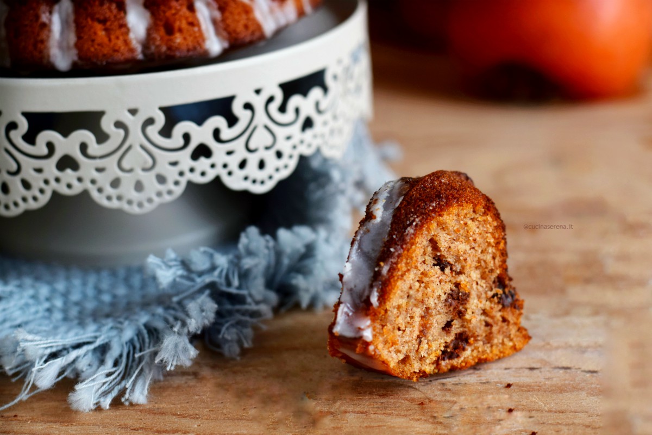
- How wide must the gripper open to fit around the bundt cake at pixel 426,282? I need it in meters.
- 0.070 meters
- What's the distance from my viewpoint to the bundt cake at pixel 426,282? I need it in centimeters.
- 38.6 centimeters
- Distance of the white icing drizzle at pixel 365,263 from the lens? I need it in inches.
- 14.9 inches
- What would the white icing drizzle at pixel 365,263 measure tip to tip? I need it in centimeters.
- 6.1 centimeters
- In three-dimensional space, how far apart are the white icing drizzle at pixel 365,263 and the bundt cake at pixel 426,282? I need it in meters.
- 0.025 meters
